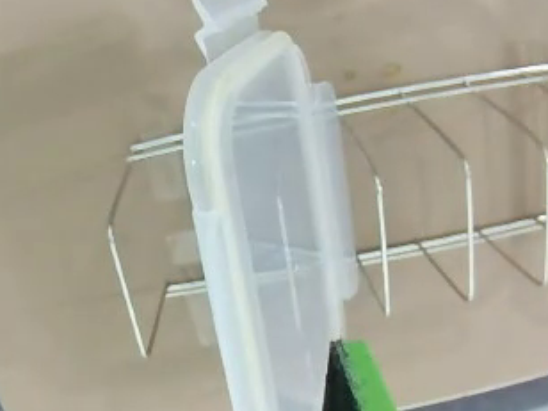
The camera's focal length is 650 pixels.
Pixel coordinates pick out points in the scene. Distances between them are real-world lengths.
distance from the spot at pixel column 16, row 16 to the spot at pixel column 70, row 289 = 16.7 cm.
distance from the spot at pixel column 120, row 68 to the spot at pixel column 112, row 367 = 19.2 cm.
distance from the spot at pixel column 378, row 406 to the spot at pixel column 459, row 267 = 28.4 cm.
the spot at pixel column 378, row 406 distance to camera = 11.4 cm.
